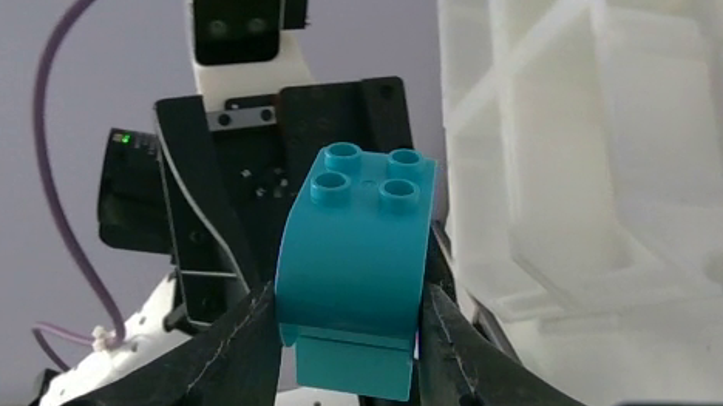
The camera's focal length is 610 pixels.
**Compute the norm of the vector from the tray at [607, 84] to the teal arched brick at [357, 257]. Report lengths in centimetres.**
Straight line: 24.8 cm.

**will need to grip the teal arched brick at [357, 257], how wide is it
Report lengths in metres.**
It's about 0.032 m across.

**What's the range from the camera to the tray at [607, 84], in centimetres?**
Maybe 32.8 cm.

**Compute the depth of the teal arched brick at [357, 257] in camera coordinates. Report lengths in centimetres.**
That's 13.4 cm.

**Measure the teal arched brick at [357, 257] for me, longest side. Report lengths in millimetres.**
Somewhere around 62 mm.

